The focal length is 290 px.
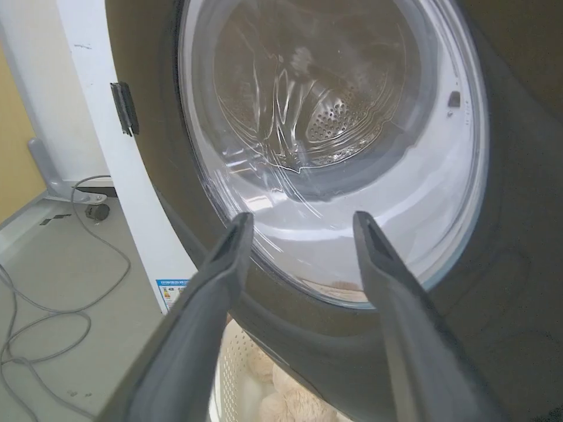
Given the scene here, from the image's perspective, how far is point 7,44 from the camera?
0.803 metres

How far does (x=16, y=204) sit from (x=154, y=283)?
2.197 feet

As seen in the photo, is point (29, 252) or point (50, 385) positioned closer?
point (50, 385)

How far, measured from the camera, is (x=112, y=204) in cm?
103.8

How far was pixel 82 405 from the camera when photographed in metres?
0.528

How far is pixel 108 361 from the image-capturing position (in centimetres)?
59.7

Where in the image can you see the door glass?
(335, 135)

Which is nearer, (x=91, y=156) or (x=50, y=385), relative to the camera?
(x=50, y=385)

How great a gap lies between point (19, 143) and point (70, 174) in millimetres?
173

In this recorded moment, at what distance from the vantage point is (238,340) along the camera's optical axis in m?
0.508

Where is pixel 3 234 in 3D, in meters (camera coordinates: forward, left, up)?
(0.889, 0.831, -0.071)

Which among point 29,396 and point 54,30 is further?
point 54,30

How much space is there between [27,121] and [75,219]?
1.093ft

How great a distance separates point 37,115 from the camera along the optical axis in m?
0.920

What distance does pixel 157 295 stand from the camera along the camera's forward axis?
0.603 m

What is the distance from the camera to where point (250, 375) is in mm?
535

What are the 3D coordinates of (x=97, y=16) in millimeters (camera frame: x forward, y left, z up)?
(327, 211, 223)

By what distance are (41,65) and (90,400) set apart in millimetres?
890
